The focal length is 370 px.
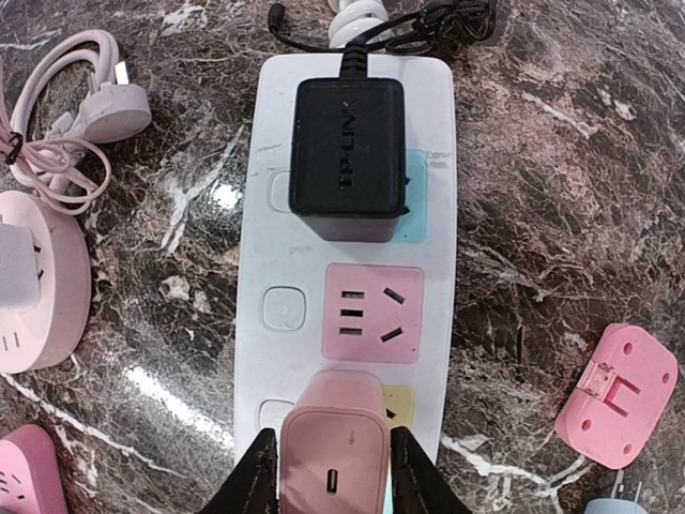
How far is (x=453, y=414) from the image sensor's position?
0.148m

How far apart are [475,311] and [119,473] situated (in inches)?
8.21

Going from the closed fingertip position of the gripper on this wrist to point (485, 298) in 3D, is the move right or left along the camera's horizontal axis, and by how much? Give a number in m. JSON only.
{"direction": "right", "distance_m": 0.066}

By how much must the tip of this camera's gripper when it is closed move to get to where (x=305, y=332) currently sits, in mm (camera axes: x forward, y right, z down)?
(32, -10, -26)

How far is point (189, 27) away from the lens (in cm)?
17.3

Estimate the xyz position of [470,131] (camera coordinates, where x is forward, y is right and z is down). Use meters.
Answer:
(0.156, 0.064, -0.059)

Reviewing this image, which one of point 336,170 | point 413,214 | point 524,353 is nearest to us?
point 336,170

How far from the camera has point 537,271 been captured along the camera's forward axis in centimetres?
14.9

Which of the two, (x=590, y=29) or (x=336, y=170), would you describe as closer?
(x=336, y=170)

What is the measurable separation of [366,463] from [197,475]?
0.405ft

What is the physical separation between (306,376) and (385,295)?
40 millimetres

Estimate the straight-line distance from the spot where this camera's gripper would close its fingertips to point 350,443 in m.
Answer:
0.015

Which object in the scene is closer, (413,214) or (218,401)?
(413,214)

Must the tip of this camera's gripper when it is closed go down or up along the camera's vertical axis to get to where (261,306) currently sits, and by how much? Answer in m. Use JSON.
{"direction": "up", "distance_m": 0.035}

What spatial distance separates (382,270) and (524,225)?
78mm

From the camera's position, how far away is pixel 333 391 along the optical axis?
9.7 cm

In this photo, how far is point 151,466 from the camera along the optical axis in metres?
0.158

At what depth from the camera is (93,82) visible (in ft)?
0.505

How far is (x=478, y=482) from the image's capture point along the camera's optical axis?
14.4cm

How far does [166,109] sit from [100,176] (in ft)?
0.171

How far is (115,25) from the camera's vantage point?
0.179 metres

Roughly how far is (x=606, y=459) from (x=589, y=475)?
2.5cm

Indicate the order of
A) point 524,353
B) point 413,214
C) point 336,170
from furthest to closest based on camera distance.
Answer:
point 524,353, point 413,214, point 336,170

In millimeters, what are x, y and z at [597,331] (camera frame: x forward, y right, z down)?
(144, 129, 36)

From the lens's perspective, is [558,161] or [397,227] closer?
[397,227]

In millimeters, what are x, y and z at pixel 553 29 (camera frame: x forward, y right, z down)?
(156, 127, -131)

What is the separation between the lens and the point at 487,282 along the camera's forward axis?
0.151 meters
